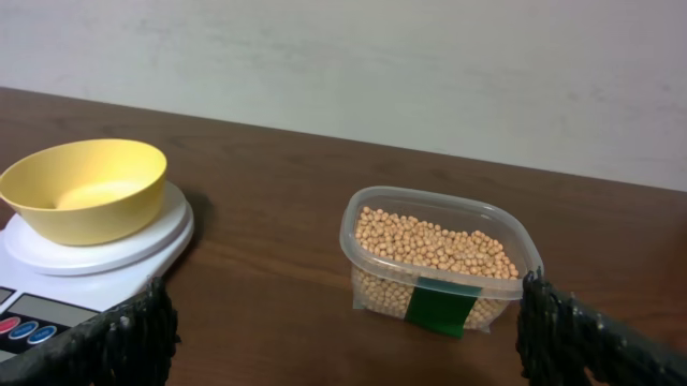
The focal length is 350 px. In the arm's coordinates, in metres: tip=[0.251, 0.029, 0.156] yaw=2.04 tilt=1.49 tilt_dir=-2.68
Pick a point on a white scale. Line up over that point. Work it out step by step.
White scale: pixel (64, 281)
Going straight down, the gripper lands: below the image
Gap right in the image: about -0.198 m
Gap up in the image: about 0.124 m
Image right, in the arm's axes = (cos(yaw), sin(yaw)) = (cos(2.04), sin(2.04)) = (-0.452, 0.892)
Image up, in the arm's axes = (-sin(yaw), cos(yaw)) = (-0.892, -0.452)
Move = gap right * image right + gap up * image up = -0.198 * (-0.452, 0.892) + 0.124 * (-0.892, -0.452) = (-0.021, -0.233) m
Goal = tip + move = (0.251, 0.029) + (-0.021, -0.233) = (0.230, -0.204) m
Length of the move = sqrt((-0.021)^2 + (-0.233)^2) = 0.234 m
Already lined up (within 0.02 m)? 0.234 >= 0.02, so no
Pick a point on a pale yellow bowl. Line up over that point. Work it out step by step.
Pale yellow bowl: pixel (87, 188)
Going straight down, the gripper lands: below the image
Gap right in the image: about -0.228 m
Gap up in the image: about 0.210 m
Image right, in the arm's axes = (cos(yaw), sin(yaw)) = (cos(2.04), sin(2.04)) = (-0.452, 0.892)
Image up, in the arm's axes = (-sin(yaw), cos(yaw)) = (-0.892, -0.452)
Move = gap right * image right + gap up * image up = -0.228 * (-0.452, 0.892) + 0.210 * (-0.892, -0.452) = (-0.084, -0.298) m
Goal = tip + move = (0.251, 0.029) + (-0.084, -0.298) = (0.167, -0.269) m
Length of the move = sqrt((-0.084)^2 + (-0.298)^2) = 0.310 m
Already lined up (within 0.02 m)? 0.310 >= 0.02, so no
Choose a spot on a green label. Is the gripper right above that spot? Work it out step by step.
Green label: pixel (440, 307)
Going straight down, the gripper lands: below the image
Gap right in the image: about 0.085 m
Gap up in the image: about 0.121 m
Image right, in the arm's axes = (cos(yaw), sin(yaw)) = (cos(2.04), sin(2.04)) = (-0.452, 0.892)
Image up, in the arm's axes = (-sin(yaw), cos(yaw)) = (-0.892, -0.452)
Move = gap right * image right + gap up * image up = 0.085 * (-0.452, 0.892) + 0.121 * (-0.892, -0.452) = (-0.146, 0.021) m
Goal = tip + move = (0.251, 0.029) + (-0.146, 0.021) = (0.105, 0.050) m
Length of the move = sqrt((-0.146)^2 + 0.021^2) = 0.148 m
Lined up (within 0.02 m)? 0.148 >= 0.02, so no
